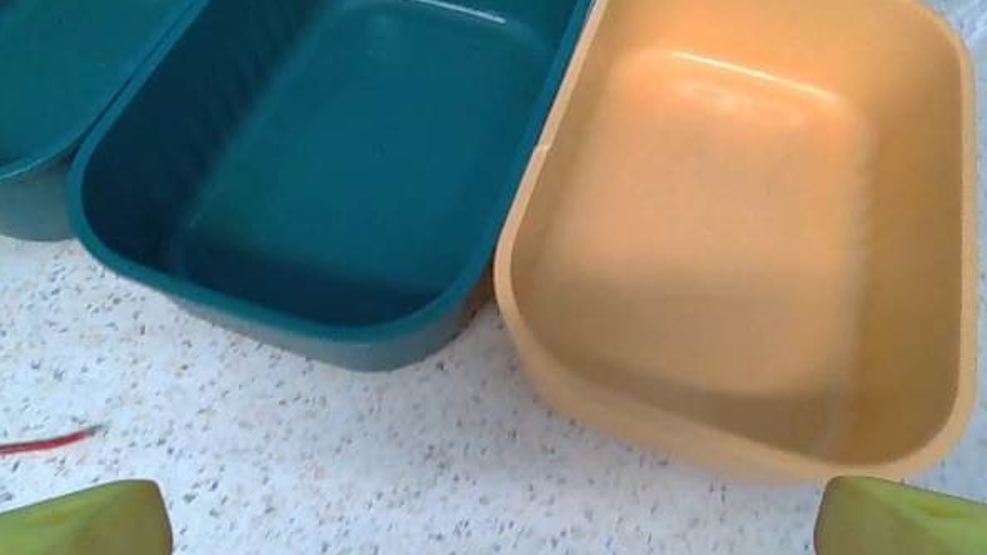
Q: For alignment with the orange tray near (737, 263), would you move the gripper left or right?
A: right
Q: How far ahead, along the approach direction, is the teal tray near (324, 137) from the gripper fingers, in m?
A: 0.259 m
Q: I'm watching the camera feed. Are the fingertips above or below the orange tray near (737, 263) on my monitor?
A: below
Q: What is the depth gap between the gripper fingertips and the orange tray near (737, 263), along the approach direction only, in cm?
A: 20.5 cm
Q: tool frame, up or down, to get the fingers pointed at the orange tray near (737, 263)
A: down
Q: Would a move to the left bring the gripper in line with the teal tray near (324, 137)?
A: yes
